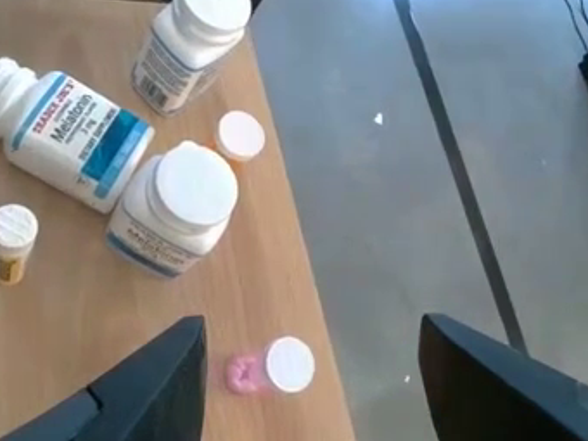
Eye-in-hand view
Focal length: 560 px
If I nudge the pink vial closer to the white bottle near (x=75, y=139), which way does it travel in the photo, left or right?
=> Left
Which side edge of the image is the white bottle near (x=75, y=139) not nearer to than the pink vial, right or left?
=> Right
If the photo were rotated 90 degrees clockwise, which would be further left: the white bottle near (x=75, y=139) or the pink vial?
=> The pink vial
